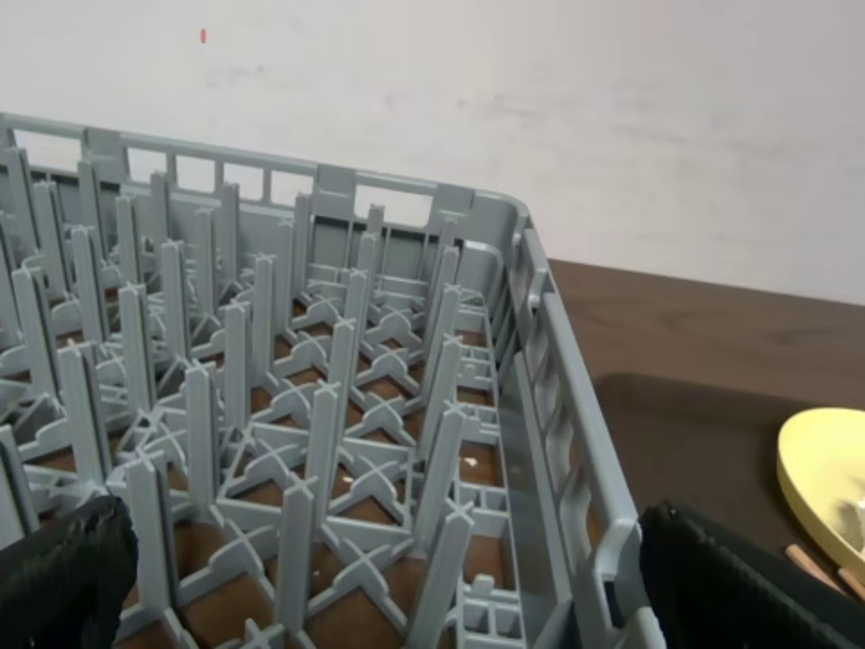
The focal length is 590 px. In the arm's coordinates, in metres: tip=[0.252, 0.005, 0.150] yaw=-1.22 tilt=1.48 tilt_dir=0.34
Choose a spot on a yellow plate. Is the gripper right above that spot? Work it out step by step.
Yellow plate: pixel (844, 447)
Where the gripper would land: below the image
Offset right in the image ≈ 0.334 m
Offset up in the image ≈ 0.229 m
Image right, in the arm's axes = (cos(yaw), sin(yaw)) = (cos(-1.22), sin(-1.22)) = (0.344, -0.939)
Image up, in the arm's axes = (-sin(yaw), cos(yaw)) = (0.939, 0.344)
Move = offset right × image right + offset up × image up = 0.334 × (0.344, -0.939) + 0.229 × (0.939, 0.344) = (0.330, -0.235) m
Goal = tip + move = (0.252, 0.005) + (0.330, -0.235) = (0.582, -0.230) m
Length of the move = √(0.330² + (-0.235)²) = 0.405 m
Lined up (within 0.02 m)? 0.405 ≥ 0.02, so no
